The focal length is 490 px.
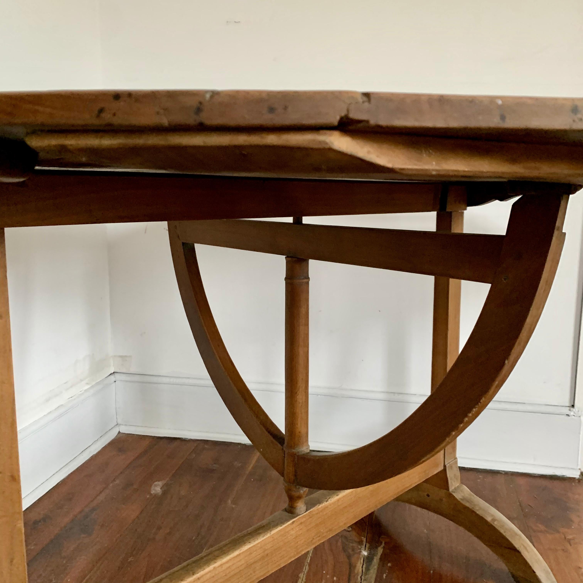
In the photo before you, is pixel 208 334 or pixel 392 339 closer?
pixel 208 334

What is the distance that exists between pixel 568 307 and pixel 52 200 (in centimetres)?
111

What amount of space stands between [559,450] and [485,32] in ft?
3.19

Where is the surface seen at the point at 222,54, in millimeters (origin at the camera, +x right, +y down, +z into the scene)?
(-167, -576, 1188)

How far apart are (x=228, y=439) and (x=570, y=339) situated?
2.94 ft

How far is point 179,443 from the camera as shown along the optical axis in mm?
1339

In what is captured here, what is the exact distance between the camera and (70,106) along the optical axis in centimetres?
26

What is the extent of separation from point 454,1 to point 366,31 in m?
0.20

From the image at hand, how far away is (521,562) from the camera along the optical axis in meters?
0.81

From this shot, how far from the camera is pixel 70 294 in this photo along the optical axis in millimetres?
1189

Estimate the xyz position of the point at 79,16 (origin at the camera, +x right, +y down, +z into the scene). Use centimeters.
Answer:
(-50, -66, 117)

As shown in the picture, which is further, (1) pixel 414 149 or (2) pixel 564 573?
(2) pixel 564 573

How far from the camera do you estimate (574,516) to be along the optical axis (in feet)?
3.33

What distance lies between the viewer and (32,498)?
1056mm

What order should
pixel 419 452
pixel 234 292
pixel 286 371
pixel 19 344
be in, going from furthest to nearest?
pixel 234 292
pixel 19 344
pixel 286 371
pixel 419 452

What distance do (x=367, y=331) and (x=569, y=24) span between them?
80 centimetres

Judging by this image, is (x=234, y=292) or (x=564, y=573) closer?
(x=564, y=573)

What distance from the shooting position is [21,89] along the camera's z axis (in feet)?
3.30

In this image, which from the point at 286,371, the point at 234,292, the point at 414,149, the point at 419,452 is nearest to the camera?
the point at 414,149

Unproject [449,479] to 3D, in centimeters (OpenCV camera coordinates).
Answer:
(30, 36, 92)

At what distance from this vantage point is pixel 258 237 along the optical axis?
2.55 ft

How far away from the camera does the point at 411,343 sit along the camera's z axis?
3.96 feet

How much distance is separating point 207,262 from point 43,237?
1.28 ft
